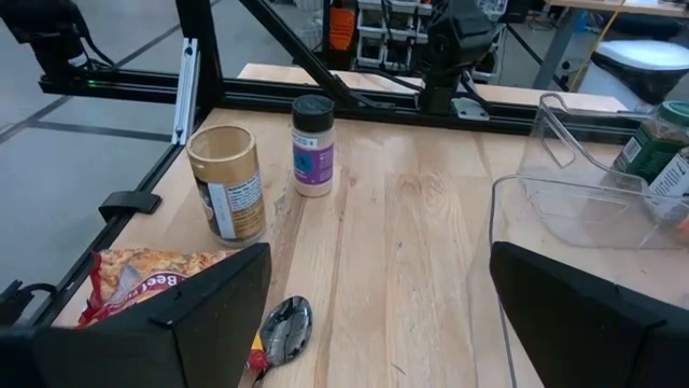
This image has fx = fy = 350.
Length of the gold can (longest side)? (Unit: centimetres)
11.2 cm.
I need the width of the gold can. (Unit: centimetres)
5.3 cm.
How far off is the spice bottle @ column 313, row 146 from the green-labelled jar @ column 657, row 156? (Unit: centimetres)
42.4 cm.
